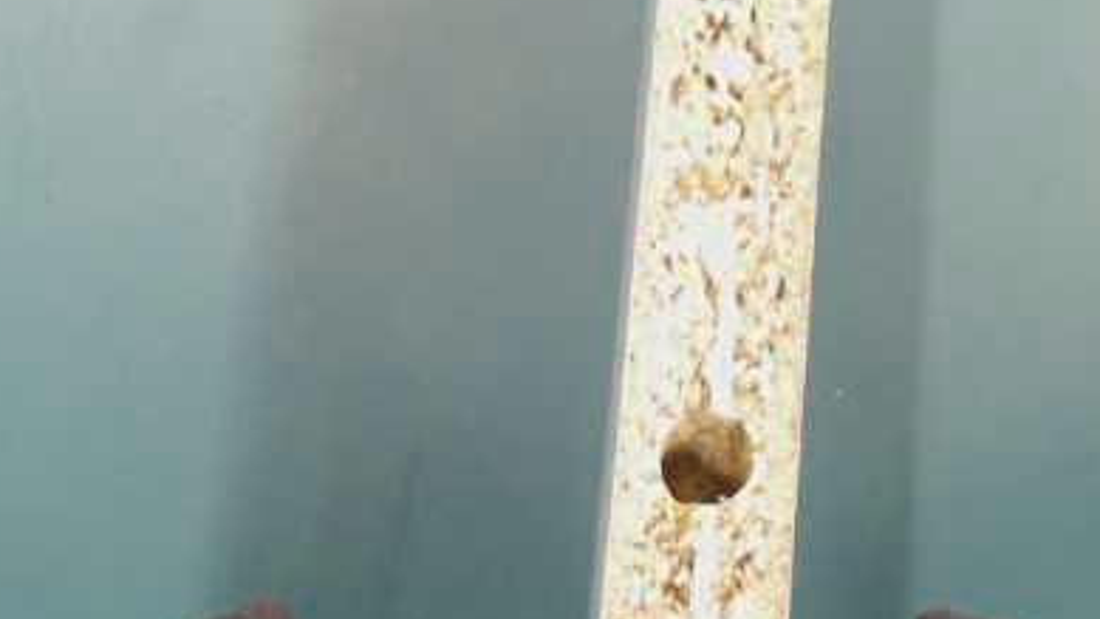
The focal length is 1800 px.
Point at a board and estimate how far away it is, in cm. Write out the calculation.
Location: (716, 391)
Endpoints: (614, 403), (800, 421)
Apparent size = sqrt((800 - 614)^2 + (421 - 403)^2) = 187 px
Actual size ≈ 1.5 cm
Depth = focal length * actual size / apparent size = 1800 * 1.5 / 187 = 14.4 cm
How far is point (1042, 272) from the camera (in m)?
0.208
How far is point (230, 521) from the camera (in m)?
0.195
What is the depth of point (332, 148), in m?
0.207
